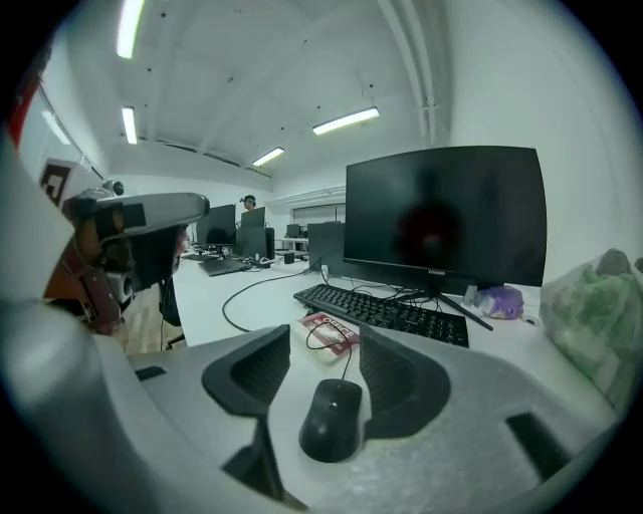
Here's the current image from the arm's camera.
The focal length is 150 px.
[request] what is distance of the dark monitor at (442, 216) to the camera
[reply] About 34.6 cm.
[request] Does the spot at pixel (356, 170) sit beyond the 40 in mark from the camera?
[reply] no
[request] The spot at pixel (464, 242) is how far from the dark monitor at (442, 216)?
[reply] Around 9.3 cm.
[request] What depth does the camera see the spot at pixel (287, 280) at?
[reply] Approximately 67.8 cm.
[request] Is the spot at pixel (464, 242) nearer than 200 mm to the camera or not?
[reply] no
